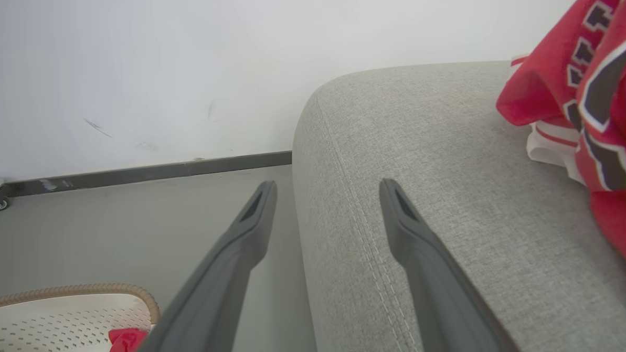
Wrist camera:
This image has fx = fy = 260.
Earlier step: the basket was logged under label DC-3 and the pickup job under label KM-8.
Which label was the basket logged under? The basket was logged under label DC-3.
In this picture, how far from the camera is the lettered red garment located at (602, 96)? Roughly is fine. 12 cm
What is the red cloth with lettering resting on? It is resting on the grey fabric-covered furniture.
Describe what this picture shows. A two-fingered gripper is held over a grey fabric surface with red clothing on it, with a pale basket on the floor and a white wall behind.
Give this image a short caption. Gripper near clothes and a basket
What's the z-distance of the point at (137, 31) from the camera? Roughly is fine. 55 cm
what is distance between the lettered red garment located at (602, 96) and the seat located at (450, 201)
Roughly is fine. 10 cm
